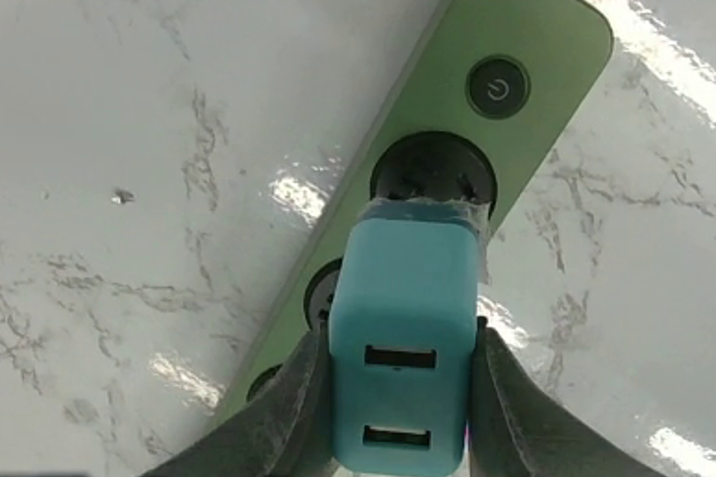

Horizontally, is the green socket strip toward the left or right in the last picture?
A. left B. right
B. right
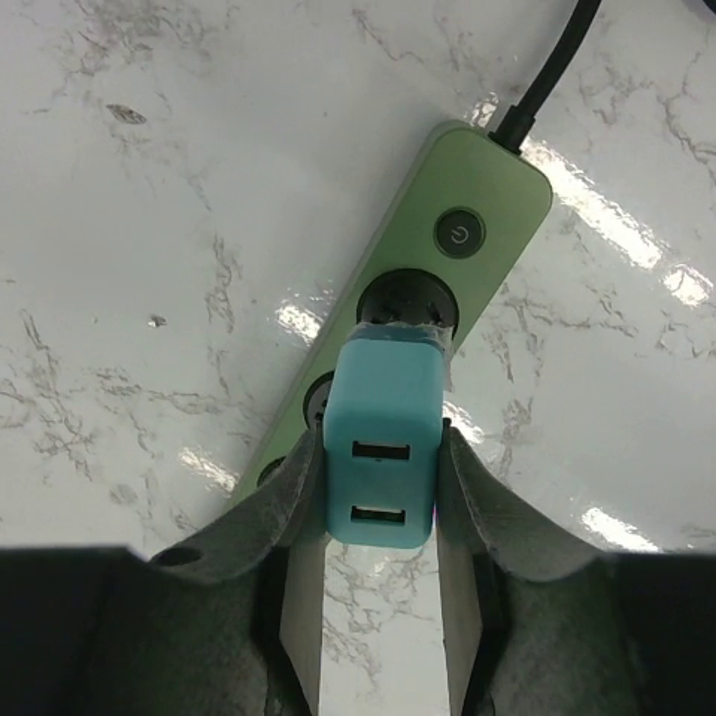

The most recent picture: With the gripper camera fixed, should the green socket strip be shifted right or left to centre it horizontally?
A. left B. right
A. left
